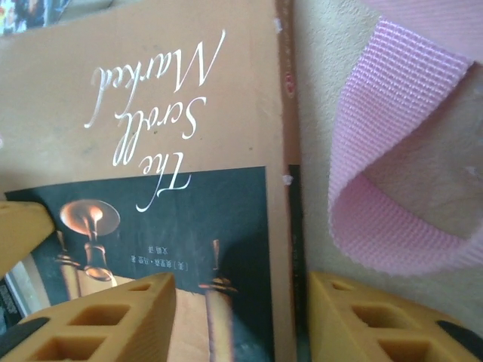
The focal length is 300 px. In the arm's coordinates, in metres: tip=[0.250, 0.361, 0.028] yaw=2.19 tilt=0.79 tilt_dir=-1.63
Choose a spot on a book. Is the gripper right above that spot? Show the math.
Book: at (152, 136)
Where the gripper would land: (252, 281)
Error right in the picture ≈ -0.039 m
Error up in the picture ≈ 0.050 m
Picture right, in the arm's axes = (cos(yaw), sin(yaw)) = (cos(2.19), sin(2.19)) = (-0.580, 0.814)
Picture up, in the arm's axes = (-sin(yaw), cos(yaw)) = (-0.814, -0.580)
Move = error right × picture right + error up × picture up = -0.039 × (-0.580, 0.814) + 0.050 × (-0.814, -0.580) = (-0.018, -0.061) m
New position = tip + move = (0.250, 0.361) + (-0.018, -0.061) = (0.232, 0.300) m
Length of the move = √((-0.018)² + (-0.061)²) = 0.064 m
Lined up (within 0.02 m)? 0.064 ≥ 0.02, so no
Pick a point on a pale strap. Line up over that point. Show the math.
Pale strap: at (404, 75)
Where the gripper would land: (252, 281)
Error right in the picture ≈ 0.045 m
Error up in the picture ≈ 0.058 m
Picture right, in the arm's axes = (cos(yaw), sin(yaw)) = (cos(2.19), sin(2.19)) = (-0.580, 0.814)
Picture up, in the arm's axes = (-sin(yaw), cos(yaw)) = (-0.814, -0.580)
Move = error right × picture right + error up × picture up = 0.045 × (-0.580, 0.814) + 0.058 × (-0.814, -0.580) = (-0.073, 0.003) m
New position = tip + move = (0.250, 0.361) + (-0.073, 0.003) = (0.177, 0.364) m
Length of the move = √((-0.073)² + 0.003²) = 0.073 m
Lined up before moving (within 0.02 m)? 0.073 ≥ 0.02, so no
